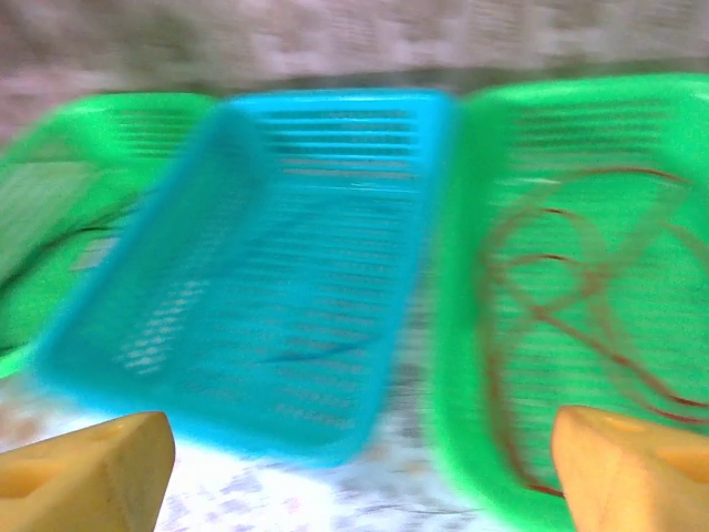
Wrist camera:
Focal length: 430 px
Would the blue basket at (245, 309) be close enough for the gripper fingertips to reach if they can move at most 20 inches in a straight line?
yep
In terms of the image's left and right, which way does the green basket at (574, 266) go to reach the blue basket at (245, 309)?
left
